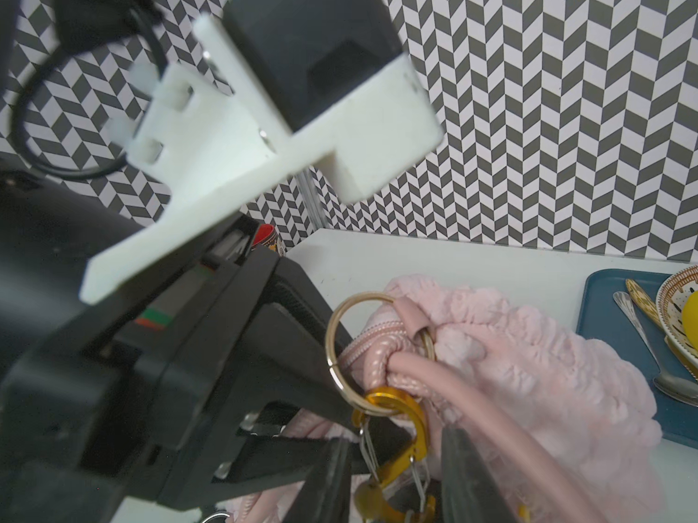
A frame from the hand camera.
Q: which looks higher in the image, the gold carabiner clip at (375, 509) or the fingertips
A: the fingertips
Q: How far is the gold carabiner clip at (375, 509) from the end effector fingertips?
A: 1.7cm
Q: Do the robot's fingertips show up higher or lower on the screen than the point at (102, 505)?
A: higher
